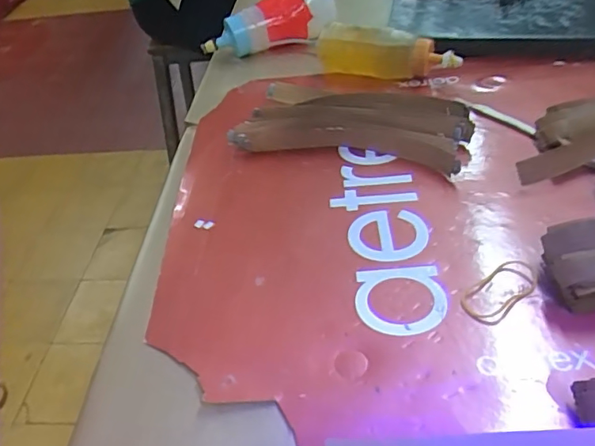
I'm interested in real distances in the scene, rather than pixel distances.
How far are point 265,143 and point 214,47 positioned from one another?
0.678 ft

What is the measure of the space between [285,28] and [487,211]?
34.6 centimetres

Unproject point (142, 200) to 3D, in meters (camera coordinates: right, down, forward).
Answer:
(-0.467, -0.068, 1.605)

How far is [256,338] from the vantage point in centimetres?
32.1

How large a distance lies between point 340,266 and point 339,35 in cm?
30.4

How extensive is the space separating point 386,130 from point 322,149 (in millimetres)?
57

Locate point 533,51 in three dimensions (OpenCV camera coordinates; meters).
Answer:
(0.240, -0.174, 0.544)

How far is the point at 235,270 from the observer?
14.46 inches

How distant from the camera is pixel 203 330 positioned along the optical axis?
0.33 metres

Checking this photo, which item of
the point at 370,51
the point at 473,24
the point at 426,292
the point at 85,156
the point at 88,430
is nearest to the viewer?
the point at 88,430

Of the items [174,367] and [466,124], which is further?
[466,124]

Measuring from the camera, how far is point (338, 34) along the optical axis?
0.56 metres

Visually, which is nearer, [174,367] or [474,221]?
[174,367]

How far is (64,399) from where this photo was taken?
1.11m

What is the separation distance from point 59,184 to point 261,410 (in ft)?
4.95

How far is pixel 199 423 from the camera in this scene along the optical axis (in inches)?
11.30

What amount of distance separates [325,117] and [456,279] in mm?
189

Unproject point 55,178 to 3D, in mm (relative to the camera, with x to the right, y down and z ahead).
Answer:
(-733, -136, 1622)

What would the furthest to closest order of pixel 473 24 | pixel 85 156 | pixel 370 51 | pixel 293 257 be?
pixel 85 156 → pixel 473 24 → pixel 370 51 → pixel 293 257

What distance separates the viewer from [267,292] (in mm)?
351

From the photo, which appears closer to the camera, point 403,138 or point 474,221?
point 474,221

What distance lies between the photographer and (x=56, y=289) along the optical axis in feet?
4.52

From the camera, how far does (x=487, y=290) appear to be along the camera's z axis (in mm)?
329
